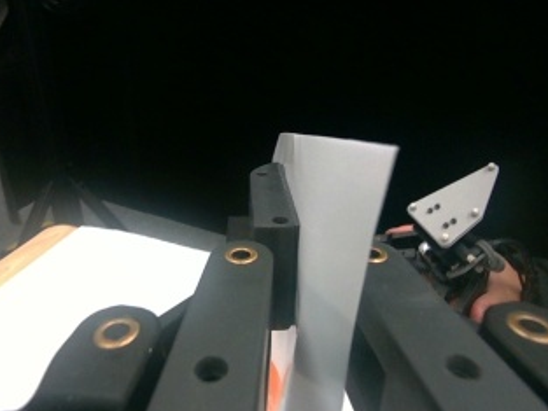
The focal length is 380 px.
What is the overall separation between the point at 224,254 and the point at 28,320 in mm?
409

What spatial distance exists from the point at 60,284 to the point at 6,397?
0.474ft

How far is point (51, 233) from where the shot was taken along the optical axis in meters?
0.535

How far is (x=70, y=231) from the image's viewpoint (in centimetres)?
54.9

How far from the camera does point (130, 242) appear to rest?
0.518 meters

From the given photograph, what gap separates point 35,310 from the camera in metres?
0.398

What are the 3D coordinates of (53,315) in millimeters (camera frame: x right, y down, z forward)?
(-235, 118, 394)

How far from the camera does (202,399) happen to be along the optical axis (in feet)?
0.150

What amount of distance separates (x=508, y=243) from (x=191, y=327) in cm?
34.4

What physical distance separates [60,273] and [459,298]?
0.436 metres

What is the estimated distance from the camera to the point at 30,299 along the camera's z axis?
1.346 feet

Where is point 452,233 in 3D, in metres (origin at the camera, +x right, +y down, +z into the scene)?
(0.145, 0.023, 0.315)

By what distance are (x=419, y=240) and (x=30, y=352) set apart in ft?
1.288

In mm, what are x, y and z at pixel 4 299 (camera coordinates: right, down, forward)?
(-299, 105, 407)

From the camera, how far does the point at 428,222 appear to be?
1.074 feet

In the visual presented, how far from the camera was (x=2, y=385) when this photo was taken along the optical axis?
0.322 metres

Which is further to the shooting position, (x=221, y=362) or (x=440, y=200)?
(x=440, y=200)

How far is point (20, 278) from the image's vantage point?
1.435 feet

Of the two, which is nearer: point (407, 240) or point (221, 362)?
point (221, 362)

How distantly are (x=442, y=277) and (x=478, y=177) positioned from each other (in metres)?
0.093
